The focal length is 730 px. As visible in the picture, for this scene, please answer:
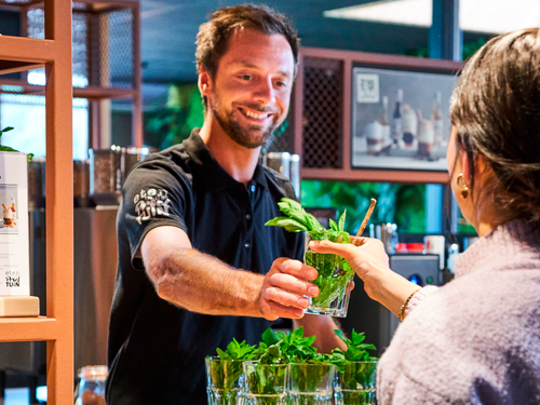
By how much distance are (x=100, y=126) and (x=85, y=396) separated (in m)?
6.13

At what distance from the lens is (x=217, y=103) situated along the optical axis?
7.42 feet

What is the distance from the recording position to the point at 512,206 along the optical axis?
0.97 m

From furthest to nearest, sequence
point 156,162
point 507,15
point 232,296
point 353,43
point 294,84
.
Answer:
point 353,43 → point 507,15 → point 294,84 → point 156,162 → point 232,296

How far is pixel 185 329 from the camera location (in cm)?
199

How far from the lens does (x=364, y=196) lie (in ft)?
30.5

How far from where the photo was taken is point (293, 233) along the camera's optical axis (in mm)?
2288

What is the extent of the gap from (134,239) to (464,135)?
42.9 inches

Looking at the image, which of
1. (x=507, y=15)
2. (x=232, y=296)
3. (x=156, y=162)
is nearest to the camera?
(x=232, y=296)

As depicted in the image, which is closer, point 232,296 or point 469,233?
point 232,296

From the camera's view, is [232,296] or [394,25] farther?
[394,25]

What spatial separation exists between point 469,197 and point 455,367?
29 cm

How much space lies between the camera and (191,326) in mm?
2001

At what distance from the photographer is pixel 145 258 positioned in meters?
1.82

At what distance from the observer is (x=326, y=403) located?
55.0 inches

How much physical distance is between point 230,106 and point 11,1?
3.24 metres

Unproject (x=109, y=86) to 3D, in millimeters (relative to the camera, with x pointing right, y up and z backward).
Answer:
(-1094, 789, -4994)

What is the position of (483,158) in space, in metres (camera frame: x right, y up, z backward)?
(0.29, 0.06, -0.99)

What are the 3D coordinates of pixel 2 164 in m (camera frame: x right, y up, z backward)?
(-0.50, 0.07, -1.36)

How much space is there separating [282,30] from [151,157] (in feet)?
1.96

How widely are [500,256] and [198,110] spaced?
35.7 feet

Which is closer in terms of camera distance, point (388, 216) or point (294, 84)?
point (294, 84)

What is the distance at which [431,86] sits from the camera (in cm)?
409
